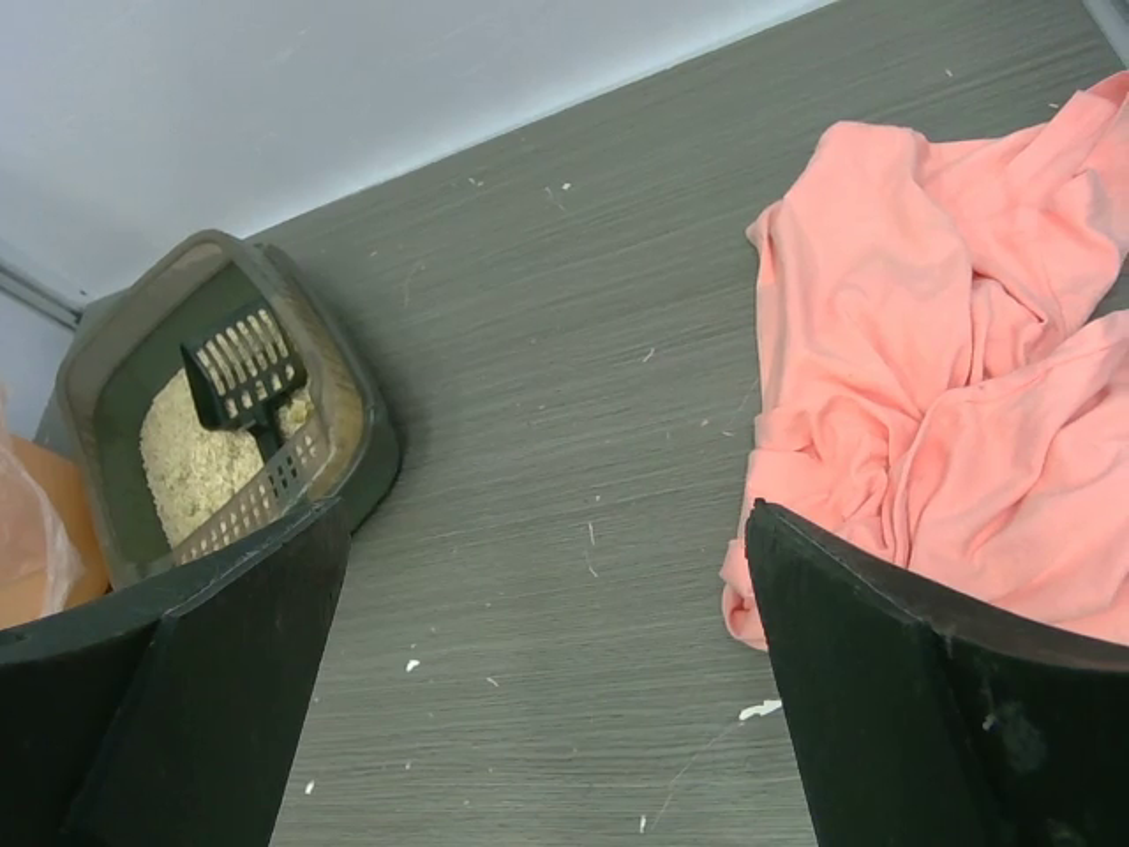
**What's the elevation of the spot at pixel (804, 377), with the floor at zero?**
It's 2.2 in up.

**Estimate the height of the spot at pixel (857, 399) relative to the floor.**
It's 2.0 in up.

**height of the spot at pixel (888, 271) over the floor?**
It's 1.7 in up.

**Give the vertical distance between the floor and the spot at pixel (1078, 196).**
It's 1.2 in up.

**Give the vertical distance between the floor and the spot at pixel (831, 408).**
Its height is 2.0 in.

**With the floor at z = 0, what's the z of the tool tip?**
I'd estimate 11.1 in.

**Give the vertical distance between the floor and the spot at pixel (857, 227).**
It's 1.6 in up.

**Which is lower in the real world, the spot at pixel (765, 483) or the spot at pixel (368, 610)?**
It's the spot at pixel (368, 610).

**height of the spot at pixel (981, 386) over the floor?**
It's 2.0 in up.

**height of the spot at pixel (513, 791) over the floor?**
It's 0.0 in up.

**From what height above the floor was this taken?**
The camera is at 16.1 in.

